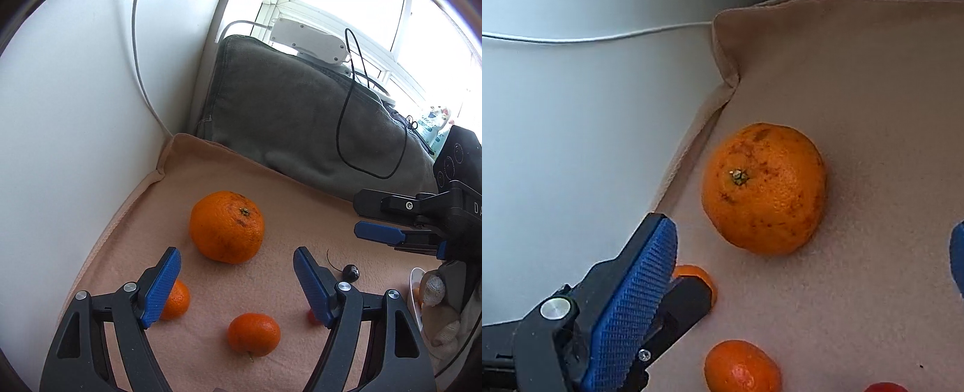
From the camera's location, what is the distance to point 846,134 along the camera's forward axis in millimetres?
237

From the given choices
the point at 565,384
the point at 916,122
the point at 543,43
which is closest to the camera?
the point at 565,384

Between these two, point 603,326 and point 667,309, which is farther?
point 667,309

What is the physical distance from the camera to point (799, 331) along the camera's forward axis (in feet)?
0.714

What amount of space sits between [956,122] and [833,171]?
0.246ft

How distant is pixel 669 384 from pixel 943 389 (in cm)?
17.7

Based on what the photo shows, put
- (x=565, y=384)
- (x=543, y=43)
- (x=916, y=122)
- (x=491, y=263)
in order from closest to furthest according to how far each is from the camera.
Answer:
(x=565, y=384) < (x=916, y=122) < (x=543, y=43) < (x=491, y=263)

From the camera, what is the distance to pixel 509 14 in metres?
0.234

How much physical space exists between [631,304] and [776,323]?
0.502ft

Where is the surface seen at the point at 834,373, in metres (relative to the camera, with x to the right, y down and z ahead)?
(0.050, 0.089, 0.195)

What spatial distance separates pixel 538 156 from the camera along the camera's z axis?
0.914ft

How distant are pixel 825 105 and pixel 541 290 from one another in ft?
0.815

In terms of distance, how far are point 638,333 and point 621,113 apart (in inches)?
9.17

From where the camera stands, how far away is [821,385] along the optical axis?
197mm

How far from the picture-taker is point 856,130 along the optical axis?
0.232m

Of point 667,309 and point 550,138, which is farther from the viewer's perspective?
point 550,138

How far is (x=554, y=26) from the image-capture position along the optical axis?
254mm

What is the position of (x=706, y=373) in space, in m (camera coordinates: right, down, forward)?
(-0.012, 0.093, 0.213)

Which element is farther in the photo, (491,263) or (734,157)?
(491,263)

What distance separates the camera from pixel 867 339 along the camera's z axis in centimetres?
18.9

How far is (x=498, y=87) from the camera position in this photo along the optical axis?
0.248 metres

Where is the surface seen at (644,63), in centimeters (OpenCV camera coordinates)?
(-5.9, -9.3, 29.9)

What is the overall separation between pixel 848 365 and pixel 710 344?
0.314ft
